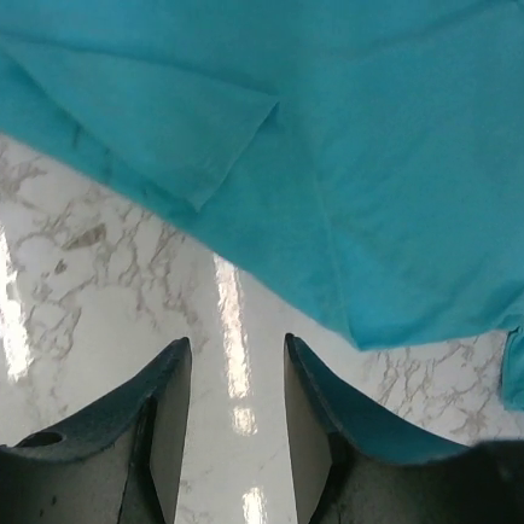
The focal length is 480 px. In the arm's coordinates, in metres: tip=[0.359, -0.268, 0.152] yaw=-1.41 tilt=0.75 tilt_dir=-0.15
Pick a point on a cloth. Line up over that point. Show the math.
Cloth: at (362, 151)
Spot straight below the gripper: (173, 283)
Error right in the image ≈ 0.118 m
Error up in the image ≈ 0.079 m
Image right, in the arm's axes = (cos(yaw), sin(yaw)) = (cos(-1.41), sin(-1.41)) = (0.160, -0.987)
Image up, in the arm's axes = (-sin(yaw), cos(yaw)) = (0.987, 0.160)
Move = error right × image right + error up × image up = 0.118 × (0.160, -0.987) + 0.079 × (0.987, 0.160) = (0.097, -0.104) m
Goal = tip + move = (0.359, -0.268) + (0.097, -0.104) = (0.456, -0.372) m
Length of the move = √(0.097² + (-0.104)²) = 0.142 m
Lined up already (within 0.02 m)? 0.142 ≥ 0.02, so no
